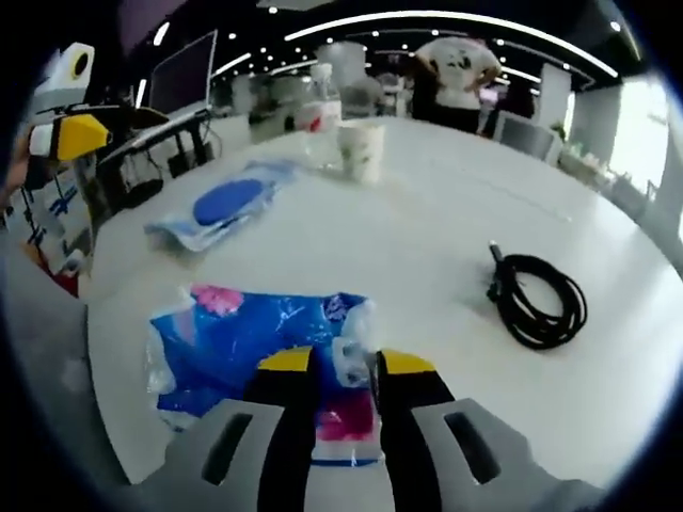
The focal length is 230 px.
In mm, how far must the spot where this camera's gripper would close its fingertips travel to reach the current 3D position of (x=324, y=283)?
57

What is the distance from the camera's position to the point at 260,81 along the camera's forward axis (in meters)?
3.927

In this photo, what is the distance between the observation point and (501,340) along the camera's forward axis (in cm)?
12.0

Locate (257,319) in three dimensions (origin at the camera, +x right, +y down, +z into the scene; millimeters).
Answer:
(-52, 40, 124)

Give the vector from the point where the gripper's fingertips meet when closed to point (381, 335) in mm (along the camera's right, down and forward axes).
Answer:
(11, -4, 5)

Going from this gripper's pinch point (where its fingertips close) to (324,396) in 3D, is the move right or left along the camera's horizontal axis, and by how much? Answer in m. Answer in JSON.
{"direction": "left", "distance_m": 0.021}

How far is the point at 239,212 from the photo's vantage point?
0.234 metres

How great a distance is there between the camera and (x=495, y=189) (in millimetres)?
307

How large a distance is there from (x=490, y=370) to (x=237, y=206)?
11.16 inches

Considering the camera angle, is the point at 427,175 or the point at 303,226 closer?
the point at 303,226

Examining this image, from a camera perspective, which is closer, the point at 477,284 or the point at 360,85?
the point at 477,284

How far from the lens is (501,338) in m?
0.121

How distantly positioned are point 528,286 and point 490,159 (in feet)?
1.482

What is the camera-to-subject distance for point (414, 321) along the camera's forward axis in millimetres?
139

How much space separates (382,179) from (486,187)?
7.00 inches

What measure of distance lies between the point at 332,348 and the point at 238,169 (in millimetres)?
396

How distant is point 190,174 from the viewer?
400mm

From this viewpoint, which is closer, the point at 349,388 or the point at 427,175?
the point at 349,388

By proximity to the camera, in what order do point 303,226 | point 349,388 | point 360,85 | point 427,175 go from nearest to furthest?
point 349,388 < point 303,226 < point 427,175 < point 360,85

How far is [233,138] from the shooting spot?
5.164 ft

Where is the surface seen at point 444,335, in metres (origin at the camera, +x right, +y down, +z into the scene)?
(0.064, 0.054, 0.129)

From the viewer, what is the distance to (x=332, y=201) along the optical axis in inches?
10.28

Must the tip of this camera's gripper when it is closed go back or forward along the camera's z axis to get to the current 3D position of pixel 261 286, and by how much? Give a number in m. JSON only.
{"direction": "forward", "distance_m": 0.035}

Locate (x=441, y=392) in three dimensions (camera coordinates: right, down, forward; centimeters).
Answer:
(3.5, 5.1, 6.6)

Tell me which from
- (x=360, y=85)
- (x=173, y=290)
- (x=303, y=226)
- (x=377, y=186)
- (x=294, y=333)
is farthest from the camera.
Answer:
(x=360, y=85)

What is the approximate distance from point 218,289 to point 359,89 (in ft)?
9.830

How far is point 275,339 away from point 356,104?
3.023 metres
